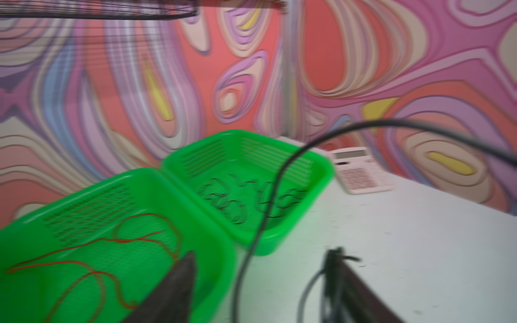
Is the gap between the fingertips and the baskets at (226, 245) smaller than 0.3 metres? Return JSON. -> {"value": true}
